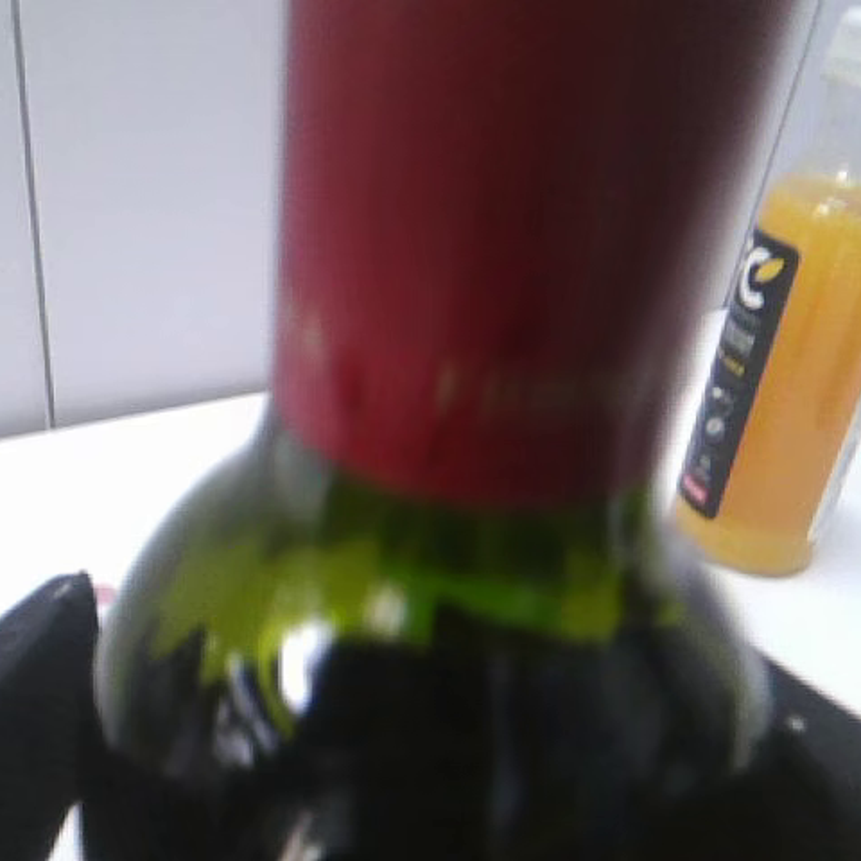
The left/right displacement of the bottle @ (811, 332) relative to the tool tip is 15.1 cm to the right.
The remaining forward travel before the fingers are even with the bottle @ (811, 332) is 17.7 cm.
